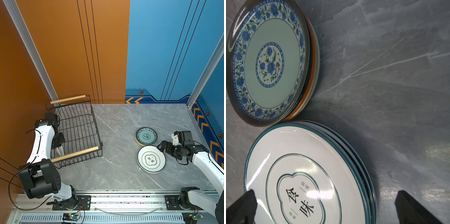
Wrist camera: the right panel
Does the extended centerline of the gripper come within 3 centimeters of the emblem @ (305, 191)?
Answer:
nope
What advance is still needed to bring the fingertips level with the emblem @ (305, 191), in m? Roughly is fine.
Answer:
0.06 meters
